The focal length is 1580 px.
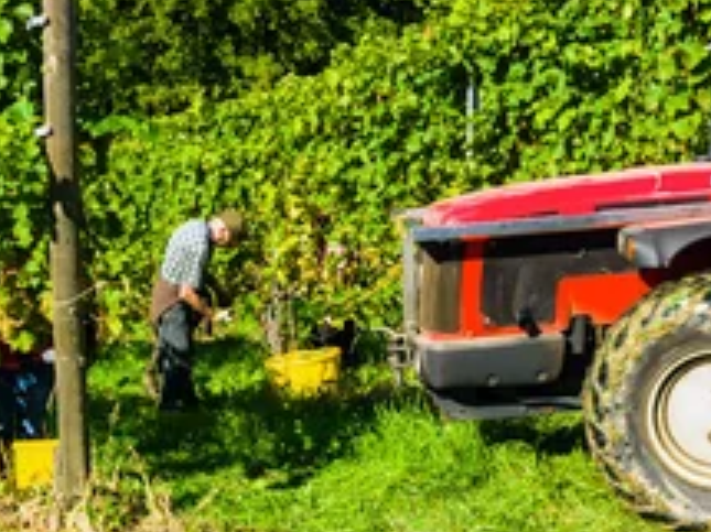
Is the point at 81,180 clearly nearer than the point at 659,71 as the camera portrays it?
Yes

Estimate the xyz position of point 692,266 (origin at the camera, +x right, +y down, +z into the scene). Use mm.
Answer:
(1176, 1, 5489)

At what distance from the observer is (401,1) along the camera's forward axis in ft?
115

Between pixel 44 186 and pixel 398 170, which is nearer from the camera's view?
pixel 44 186

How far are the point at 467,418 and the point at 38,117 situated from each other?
1.96 metres

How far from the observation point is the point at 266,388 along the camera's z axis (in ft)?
30.3

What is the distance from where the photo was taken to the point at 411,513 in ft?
19.1

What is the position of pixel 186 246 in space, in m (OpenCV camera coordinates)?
(-1.02, -0.12, 9.63)

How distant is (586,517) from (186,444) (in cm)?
234

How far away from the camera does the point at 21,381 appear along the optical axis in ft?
22.2

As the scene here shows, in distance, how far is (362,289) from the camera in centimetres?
1094

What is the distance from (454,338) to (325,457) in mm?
1314

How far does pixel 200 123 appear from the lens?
17.2m

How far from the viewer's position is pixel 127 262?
14154 mm

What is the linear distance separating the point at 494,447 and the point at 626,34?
339cm

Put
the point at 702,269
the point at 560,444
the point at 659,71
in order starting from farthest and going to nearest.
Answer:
1. the point at 659,71
2. the point at 560,444
3. the point at 702,269

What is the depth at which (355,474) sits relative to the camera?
254 inches

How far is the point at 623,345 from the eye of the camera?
5.23 metres

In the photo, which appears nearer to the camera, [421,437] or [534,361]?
[534,361]

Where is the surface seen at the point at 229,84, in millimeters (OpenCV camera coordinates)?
(-2694, -3896, 34185)

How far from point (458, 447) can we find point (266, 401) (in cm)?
221

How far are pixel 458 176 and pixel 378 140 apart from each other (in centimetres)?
58

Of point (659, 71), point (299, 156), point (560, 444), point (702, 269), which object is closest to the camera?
point (702, 269)
